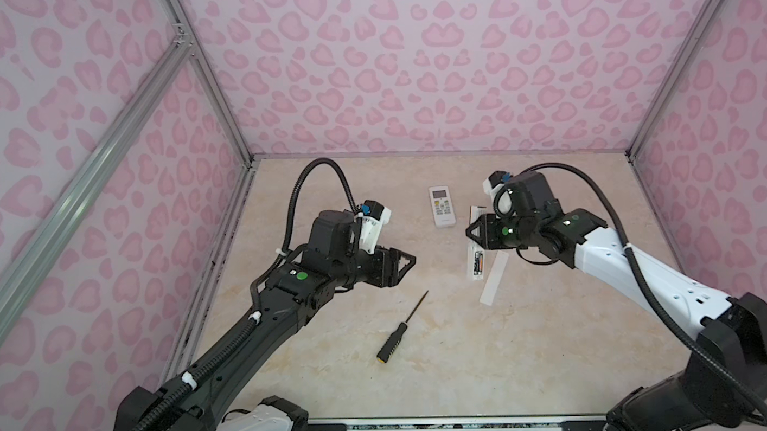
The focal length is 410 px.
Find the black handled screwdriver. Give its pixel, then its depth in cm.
(392, 343), 85.3 cm
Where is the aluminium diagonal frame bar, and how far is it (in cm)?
(140, 101), 77.5 cm
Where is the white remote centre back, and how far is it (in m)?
(441, 201), 1.100 m
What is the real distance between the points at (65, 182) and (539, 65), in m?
1.005
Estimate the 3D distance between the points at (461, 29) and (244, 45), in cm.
52.4
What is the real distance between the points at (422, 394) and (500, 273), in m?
0.325
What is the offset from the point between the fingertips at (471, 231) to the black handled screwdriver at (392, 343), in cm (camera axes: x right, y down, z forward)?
-16.4, 23.6, 0.8
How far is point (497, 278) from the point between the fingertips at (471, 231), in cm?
19.0
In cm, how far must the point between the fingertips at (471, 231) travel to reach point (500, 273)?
19.1
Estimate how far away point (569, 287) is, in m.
0.954
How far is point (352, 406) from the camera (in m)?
0.800
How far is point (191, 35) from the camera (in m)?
0.937
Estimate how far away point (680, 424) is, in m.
0.547
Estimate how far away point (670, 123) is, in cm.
111.3
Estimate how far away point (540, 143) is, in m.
1.247
